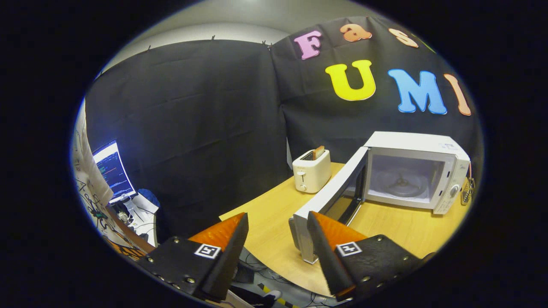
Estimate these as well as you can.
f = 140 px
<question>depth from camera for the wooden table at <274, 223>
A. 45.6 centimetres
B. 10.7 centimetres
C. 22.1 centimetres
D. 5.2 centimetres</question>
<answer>A.</answer>
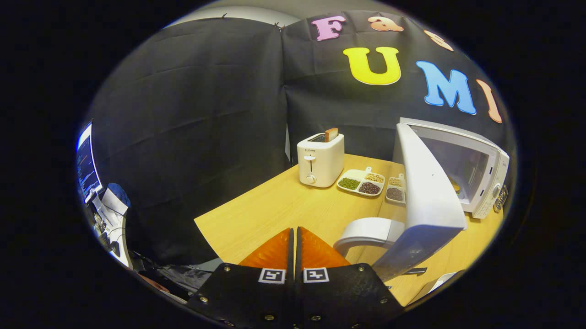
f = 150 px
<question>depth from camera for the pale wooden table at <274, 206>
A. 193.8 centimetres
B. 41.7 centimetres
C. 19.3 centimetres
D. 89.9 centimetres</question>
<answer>B.</answer>
